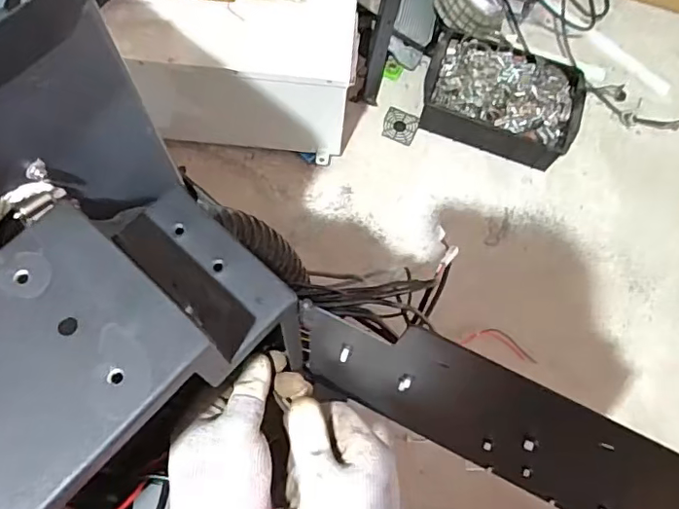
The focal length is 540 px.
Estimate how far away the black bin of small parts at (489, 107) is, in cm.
88.4
